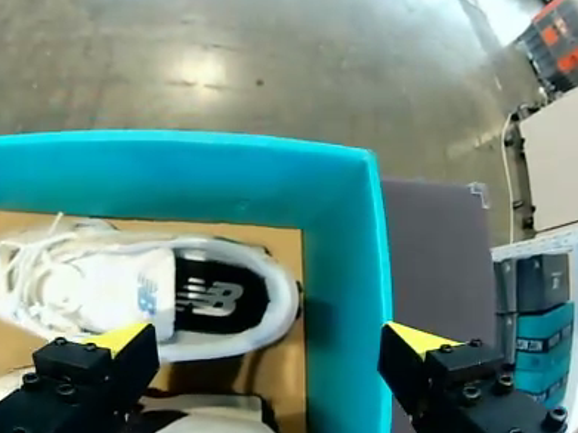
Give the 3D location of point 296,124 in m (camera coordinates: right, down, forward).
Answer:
(0.034, -0.389, 1.284)

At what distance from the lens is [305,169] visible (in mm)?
203

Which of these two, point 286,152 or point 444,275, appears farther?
point 444,275

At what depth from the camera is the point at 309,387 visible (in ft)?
0.904

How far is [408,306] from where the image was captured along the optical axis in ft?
1.143

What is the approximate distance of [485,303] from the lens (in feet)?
1.286

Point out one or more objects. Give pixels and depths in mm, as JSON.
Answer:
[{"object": "box", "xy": [361, 296], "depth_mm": 203}]

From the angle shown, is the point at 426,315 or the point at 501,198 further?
the point at 501,198

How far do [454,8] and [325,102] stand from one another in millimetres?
2244

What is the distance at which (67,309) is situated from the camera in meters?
0.159

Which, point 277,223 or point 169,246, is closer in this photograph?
point 169,246

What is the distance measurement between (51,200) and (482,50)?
3.097 meters

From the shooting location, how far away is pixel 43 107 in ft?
3.137

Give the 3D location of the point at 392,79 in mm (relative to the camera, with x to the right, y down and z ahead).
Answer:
(589, -766, 1561)

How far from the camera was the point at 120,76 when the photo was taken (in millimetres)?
1096

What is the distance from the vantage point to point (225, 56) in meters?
1.268

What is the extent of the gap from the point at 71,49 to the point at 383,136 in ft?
5.159

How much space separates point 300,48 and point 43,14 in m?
1.473
